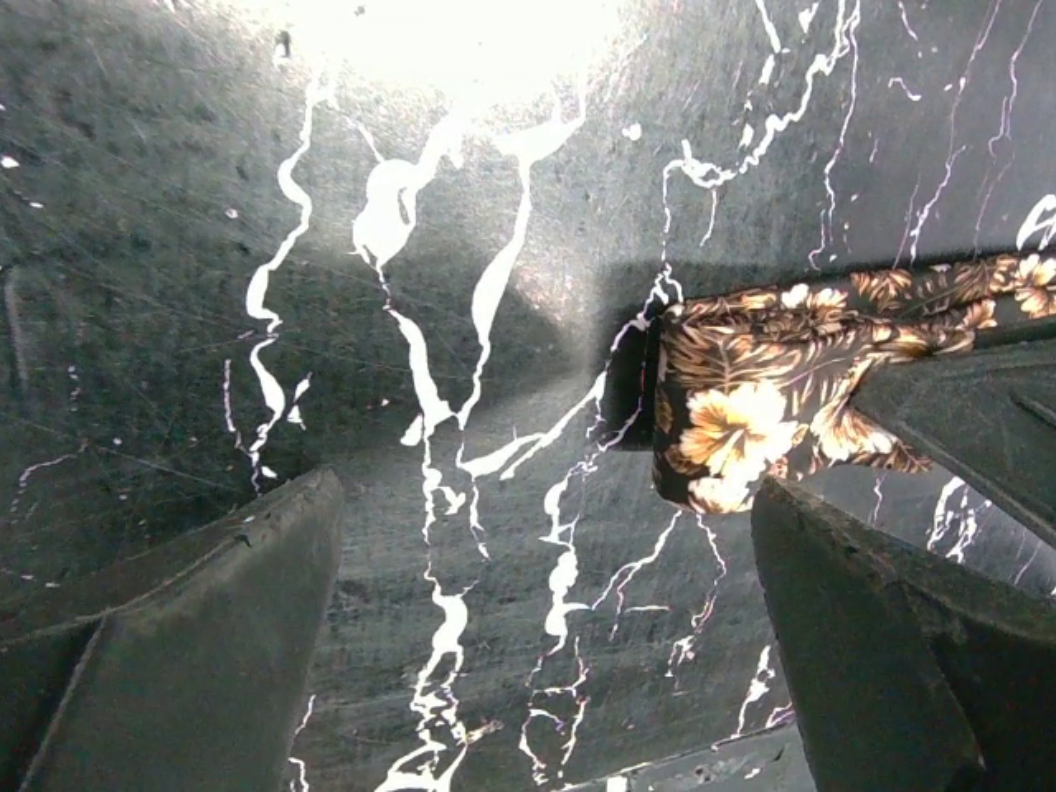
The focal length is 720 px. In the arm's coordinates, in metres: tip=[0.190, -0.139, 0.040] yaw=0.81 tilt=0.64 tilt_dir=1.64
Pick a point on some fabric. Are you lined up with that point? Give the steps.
Fabric: at (771, 350)
Spot straight below the gripper: (493, 433)
Error right in the image ≈ 0.056 m
Error up in the image ≈ 0.022 m
Image right, in the arm's axes = (cos(yaw), sin(yaw)) = (cos(0.81), sin(0.81)) = (0.689, 0.724)
Image up, in the arm's axes = (-sin(yaw), cos(yaw)) = (-0.724, 0.689)
Move = error right * image right + error up * image up = 0.056 * (0.689, 0.724) + 0.022 * (-0.724, 0.689) = (0.023, 0.056) m
New position = tip + move = (0.190, -0.139) + (0.023, 0.056) = (0.213, -0.083) m
Length of the move = sqrt(0.023^2 + 0.056^2) = 0.061 m
Lined up (within 0.02 m)? 0.061 >= 0.02, so no
